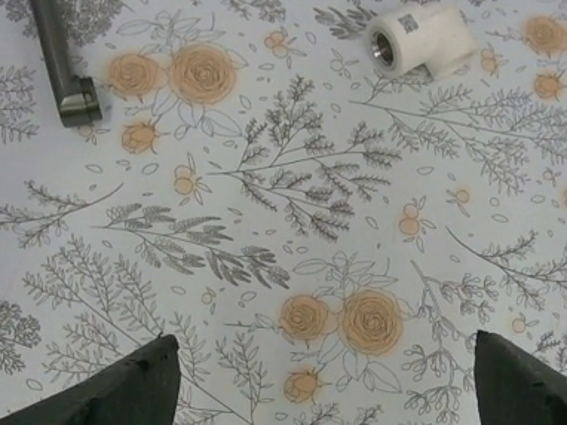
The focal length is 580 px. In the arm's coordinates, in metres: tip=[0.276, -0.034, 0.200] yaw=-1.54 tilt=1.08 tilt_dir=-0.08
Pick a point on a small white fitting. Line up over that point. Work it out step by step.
Small white fitting: pixel (416, 36)
Where the gripper would land: (260, 379)
Error right in the image: about 0.084 m
Error up in the image: about 0.199 m
Image right, in the arm's axes = (cos(yaw), sin(yaw)) = (cos(-1.54), sin(-1.54)) = (0.031, -1.000)
Image up, in the arm's axes = (-sin(yaw), cos(yaw)) = (1.000, 0.031)
Move = error right * image right + error up * image up = 0.084 * (0.031, -1.000) + 0.199 * (1.000, 0.031) = (0.202, -0.078) m
Target = tip + move = (0.276, -0.034) + (0.202, -0.078) = (0.478, -0.112) m
Distance to move = sqrt(0.202^2 + (-0.078)^2) = 0.217 m
Lined up before the move (within 0.02 m)? 0.217 >= 0.02, so no
